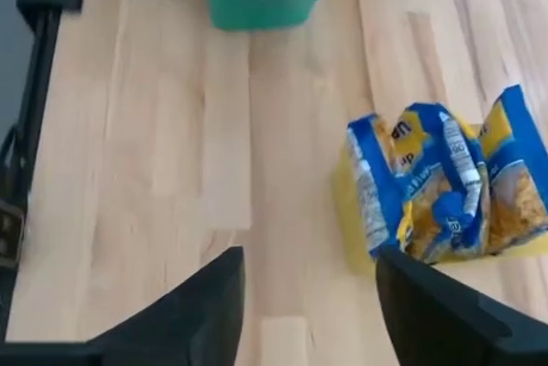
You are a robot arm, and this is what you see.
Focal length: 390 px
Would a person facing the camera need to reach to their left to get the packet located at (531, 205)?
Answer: Yes.
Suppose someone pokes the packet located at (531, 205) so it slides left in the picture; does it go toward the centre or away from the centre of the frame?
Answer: Toward the centre.
